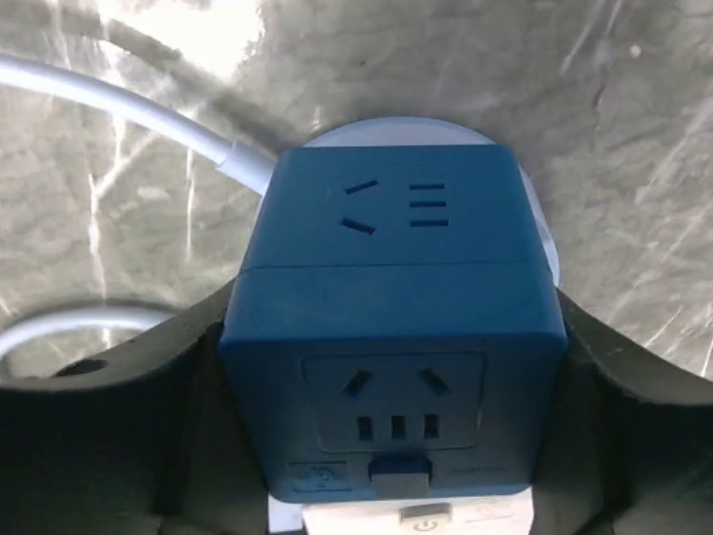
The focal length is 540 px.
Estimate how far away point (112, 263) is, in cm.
18.7
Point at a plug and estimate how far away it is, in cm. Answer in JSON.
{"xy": [396, 342], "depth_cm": 8.9}
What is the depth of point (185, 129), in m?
0.156
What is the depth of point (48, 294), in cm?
19.3
